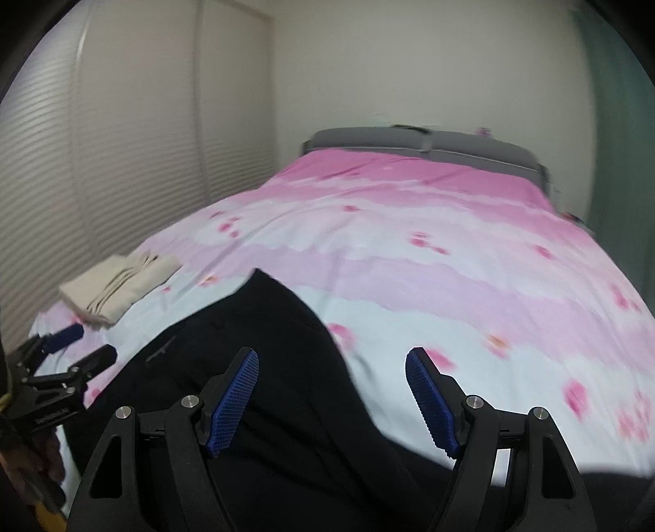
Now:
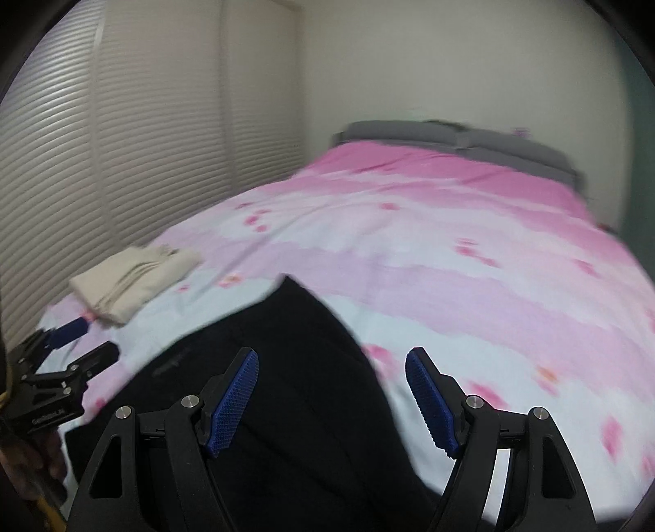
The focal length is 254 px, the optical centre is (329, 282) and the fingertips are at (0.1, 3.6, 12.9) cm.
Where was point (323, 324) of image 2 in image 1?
[295, 310]
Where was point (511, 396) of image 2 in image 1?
[460, 359]
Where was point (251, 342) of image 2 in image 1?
[229, 326]
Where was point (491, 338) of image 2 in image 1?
[441, 313]
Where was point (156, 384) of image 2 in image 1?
[148, 374]
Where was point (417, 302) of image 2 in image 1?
[372, 287]
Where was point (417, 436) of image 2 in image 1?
[372, 392]
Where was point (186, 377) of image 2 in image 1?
[176, 368]
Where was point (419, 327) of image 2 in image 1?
[375, 307]
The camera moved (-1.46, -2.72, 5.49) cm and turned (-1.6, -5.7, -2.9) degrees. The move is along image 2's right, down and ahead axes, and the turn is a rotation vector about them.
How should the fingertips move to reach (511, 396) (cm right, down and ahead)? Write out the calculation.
Match in image 1: (460, 359)
Lens distortion: too large to triangulate
Depth ≈ 19.7 cm
Right of the camera ≈ 19.4 cm
Down from the camera ≈ 12.2 cm
Offset = (right, down, depth) - fingertips = (19.4, 12.2, 19.7) - (0.1, 3.6, 12.9) = (19.3, 8.6, 6.8) cm
Between the fingers? no
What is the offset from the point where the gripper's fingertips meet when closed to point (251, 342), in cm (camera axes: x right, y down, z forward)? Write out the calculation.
Match in image 1: (229, 326)
Lens distortion: small
With the camera's turn undone = (229, 326) rotated by (1.6, 5.7, 2.9) degrees = (256, 313)
Shift in y = 313 - 342 = -29 px
Pixels from centre = 313 - 282 = 31 px
Depth = (focal length × move down - pixels from centre × move ahead) / shift = (254 × (-2.72) - 31 × 5.49) / (-29) = (-690.88 - 170.19) / (-29) = -861.07 / (-29) = 29.7 cm
Right of the camera ≈ -9.5 cm
Down from the camera ≈ 7.4 cm
Offset = (right, down, depth) - fingertips = (-9.5, 7.4, 29.7) - (0.1, 3.6, 12.9) = (-9.6, 3.8, 16.8) cm
Between the fingers? no
